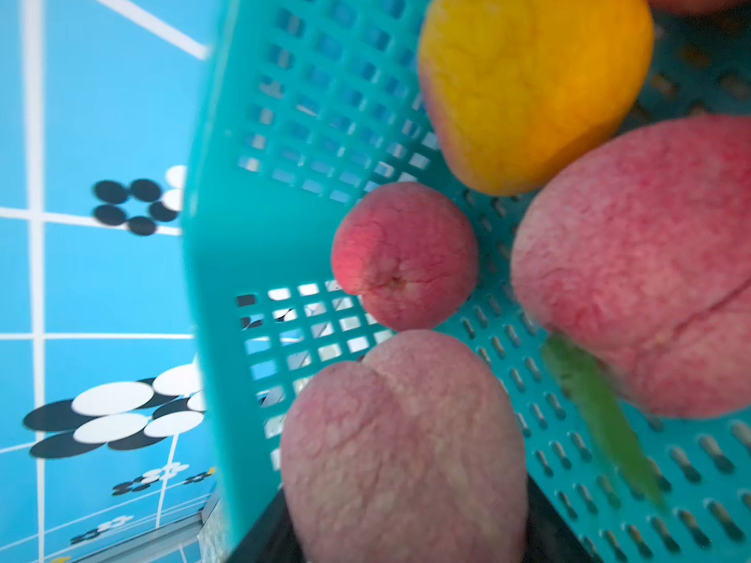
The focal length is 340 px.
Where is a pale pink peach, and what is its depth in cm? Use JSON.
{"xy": [403, 460], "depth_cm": 6.6}
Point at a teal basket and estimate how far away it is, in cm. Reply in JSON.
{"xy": [311, 97], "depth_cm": 13.1}
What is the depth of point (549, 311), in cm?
7.8
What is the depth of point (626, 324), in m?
0.07
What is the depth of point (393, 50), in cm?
12.6
